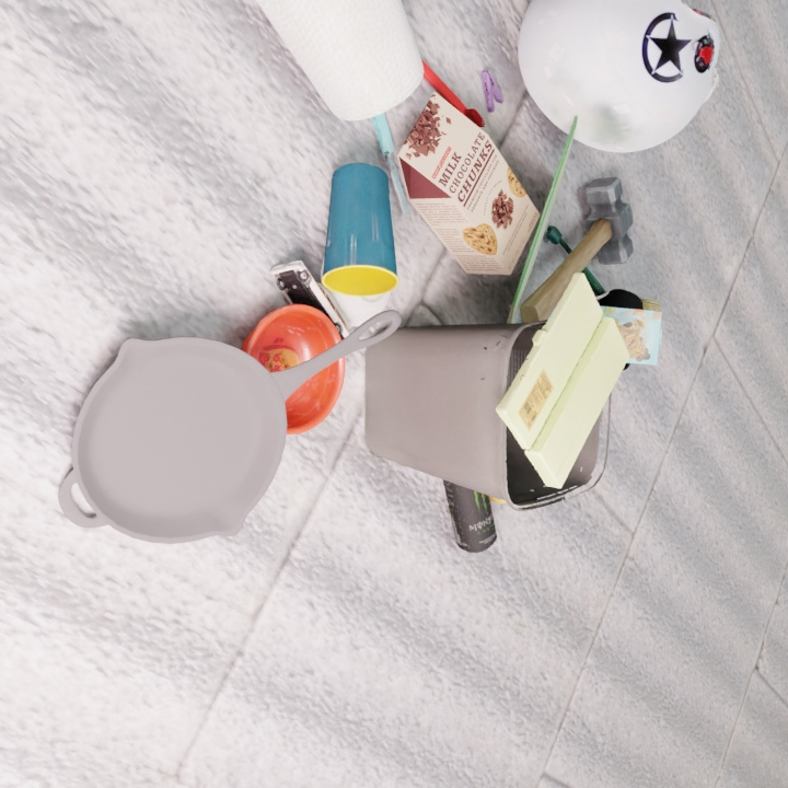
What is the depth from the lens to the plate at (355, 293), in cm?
109.3
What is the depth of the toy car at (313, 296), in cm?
103.8
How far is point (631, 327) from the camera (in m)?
1.336
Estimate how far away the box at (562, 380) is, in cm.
103.2
